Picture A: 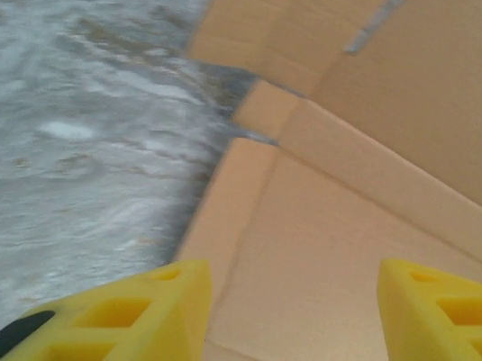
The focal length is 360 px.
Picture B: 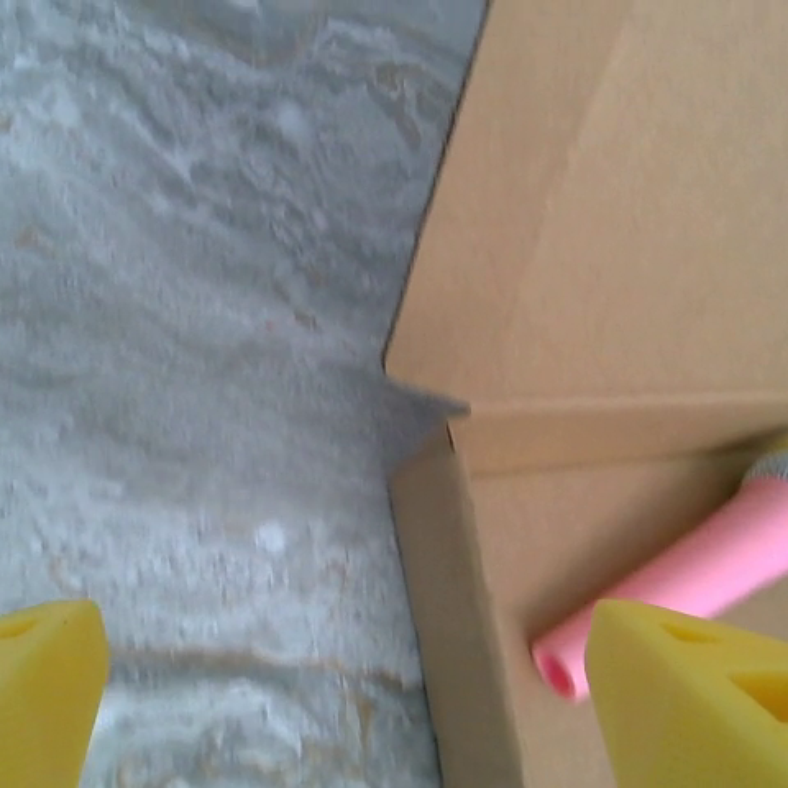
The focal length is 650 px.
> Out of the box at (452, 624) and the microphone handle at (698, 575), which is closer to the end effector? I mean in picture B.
box
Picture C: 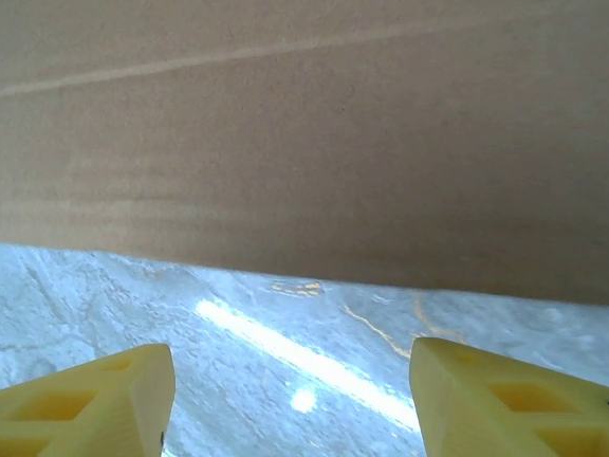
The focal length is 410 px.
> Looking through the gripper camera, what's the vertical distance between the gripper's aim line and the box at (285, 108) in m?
0.033 up
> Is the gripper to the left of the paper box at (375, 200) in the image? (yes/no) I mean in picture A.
yes
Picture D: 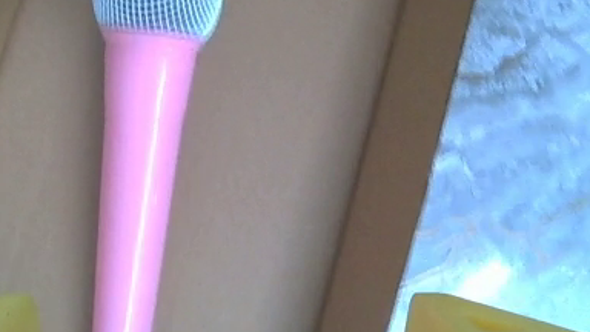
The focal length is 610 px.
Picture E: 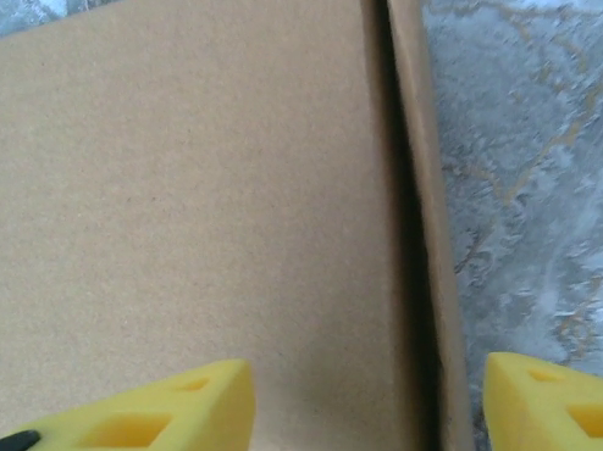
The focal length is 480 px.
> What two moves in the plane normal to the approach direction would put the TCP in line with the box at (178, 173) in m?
0.051 to the left, 0.022 up
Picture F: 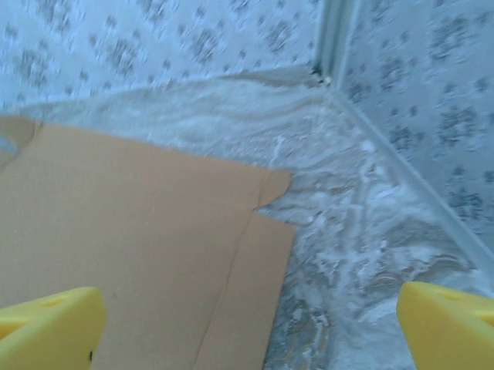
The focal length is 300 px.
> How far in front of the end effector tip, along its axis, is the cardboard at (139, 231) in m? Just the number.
0.151
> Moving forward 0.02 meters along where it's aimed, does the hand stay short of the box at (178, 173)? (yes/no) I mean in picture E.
yes
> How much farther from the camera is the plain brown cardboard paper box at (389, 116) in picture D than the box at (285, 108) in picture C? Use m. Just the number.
0.073
